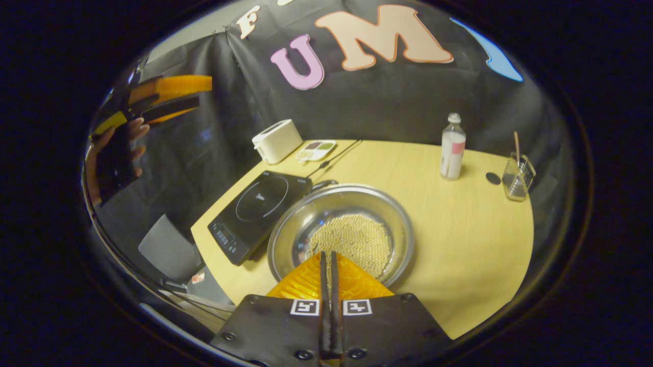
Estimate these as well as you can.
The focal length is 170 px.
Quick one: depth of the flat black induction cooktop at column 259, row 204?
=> 41.8 cm
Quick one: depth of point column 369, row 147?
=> 57.0 cm
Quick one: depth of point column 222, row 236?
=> 34.7 cm
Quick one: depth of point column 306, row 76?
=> 49.8 cm
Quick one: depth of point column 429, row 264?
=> 21.8 cm
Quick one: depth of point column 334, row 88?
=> 49.9 cm
